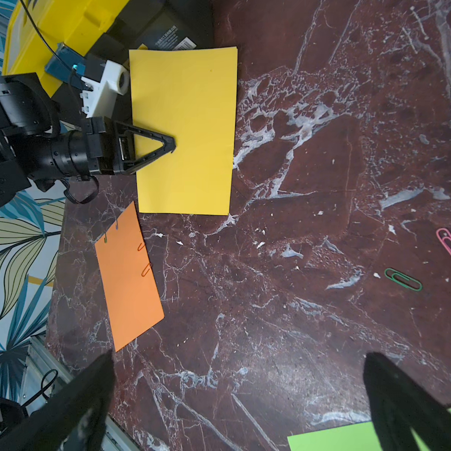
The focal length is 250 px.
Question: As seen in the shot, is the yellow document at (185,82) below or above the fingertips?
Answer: In the shot, the yellow document at (185,82) is above the fingertips.

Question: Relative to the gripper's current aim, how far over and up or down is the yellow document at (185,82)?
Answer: Approximately 77mm left and 93mm up.

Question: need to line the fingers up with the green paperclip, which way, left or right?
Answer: Right, as far as I can tell.

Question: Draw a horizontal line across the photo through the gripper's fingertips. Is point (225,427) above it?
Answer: No.

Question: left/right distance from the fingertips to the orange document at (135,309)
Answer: From here, 178mm left.

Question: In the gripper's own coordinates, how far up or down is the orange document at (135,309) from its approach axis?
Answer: Move the gripper 229mm down.

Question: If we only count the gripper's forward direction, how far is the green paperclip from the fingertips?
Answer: That'd be 116mm.

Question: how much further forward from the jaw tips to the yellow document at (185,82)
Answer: 335mm.

